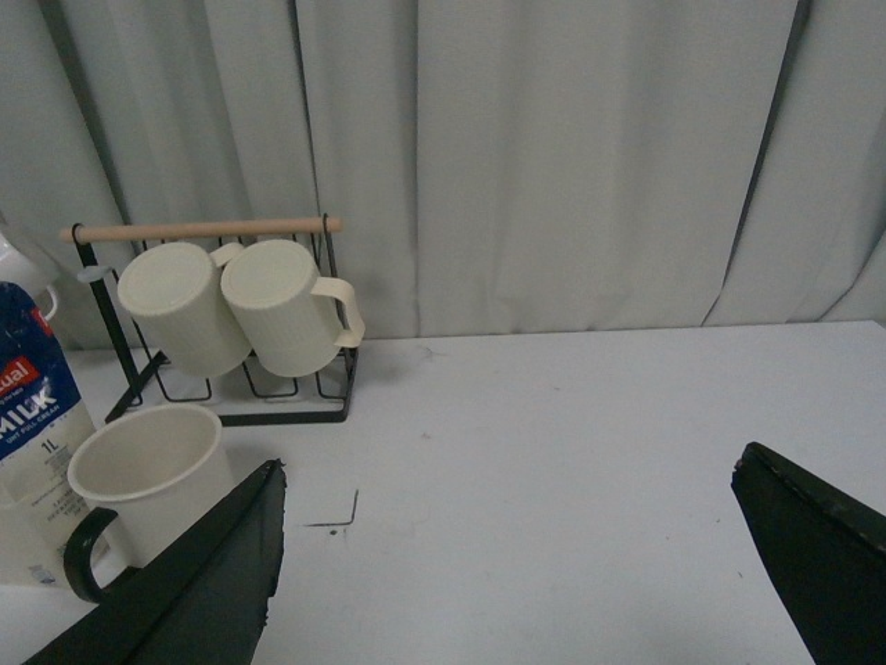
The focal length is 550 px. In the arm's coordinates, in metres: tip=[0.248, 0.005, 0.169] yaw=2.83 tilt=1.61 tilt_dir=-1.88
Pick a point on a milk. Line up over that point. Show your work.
Milk: at (35, 431)
Spot straight below the gripper: below the image
Gap right in the image ≈ -0.259 m
Gap up in the image ≈ 0.187 m
Image right, in the arm's axes = (cos(yaw), sin(yaw)) = (cos(2.83), sin(2.83)) = (-0.952, 0.307)
Image up, in the arm's axes = (-sin(yaw), cos(yaw)) = (-0.307, -0.952)
Move = gap right · image right + gap up · image up = -0.259 · (-0.952, 0.307) + 0.187 · (-0.307, -0.952) = (0.189, -0.258) m
Goal = tip + move = (0.248, 0.005) + (0.189, -0.258) = (0.437, -0.253) m
Distance to move = √(0.189² + (-0.258)²) = 0.320 m
Already lined up (within 0.02 m)? 0.320 ≥ 0.02, so no
